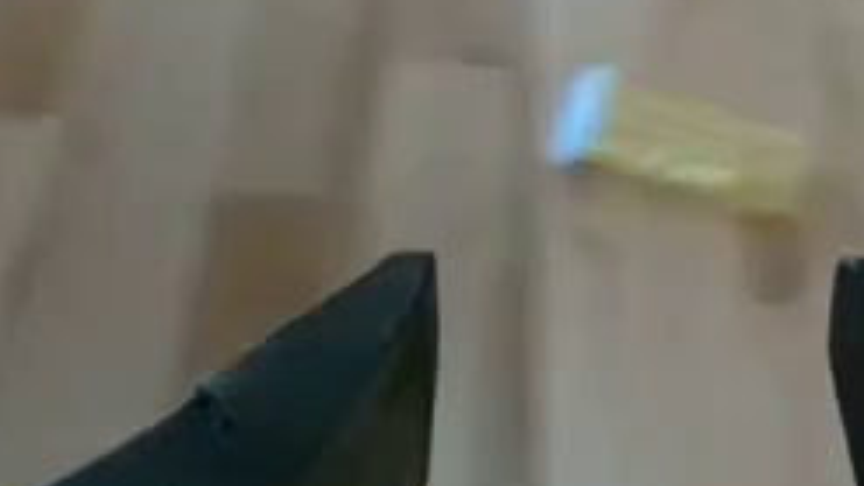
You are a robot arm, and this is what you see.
Length of the yellow bottle at (676,141) (longest side)? (Unit: millimetres) Leave out the unit. 74
Estimate the camera's range to the yellow bottle at (676,141). (Unit: millimetres) Leave out the unit. 326
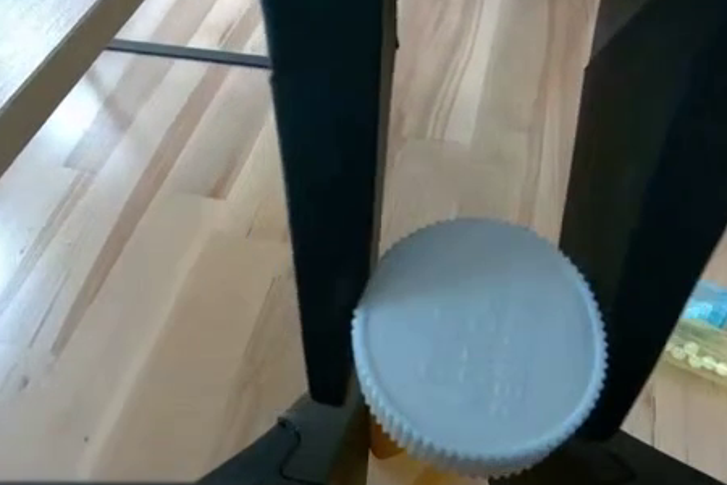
Estimate the camera's range to the white cap at (479,351). (Unit: millimetres) Leave out the unit. 64
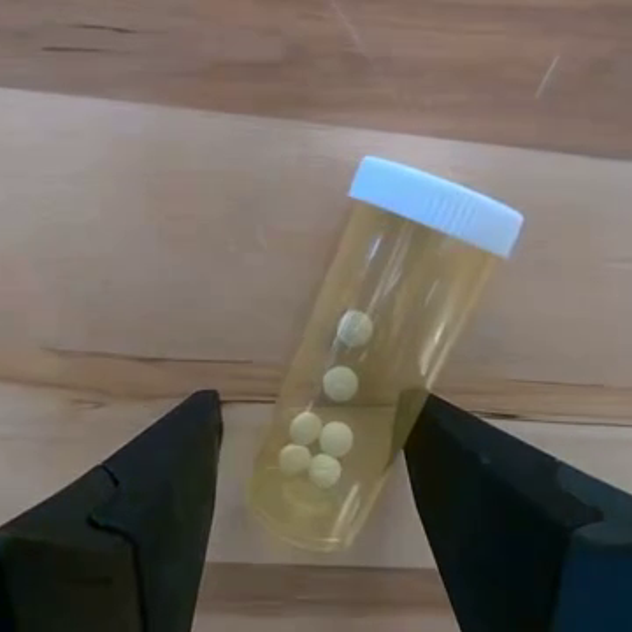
Estimate the camera's range to the white cap at (438,204). (Unit: millimetres) Leave out the unit. 96
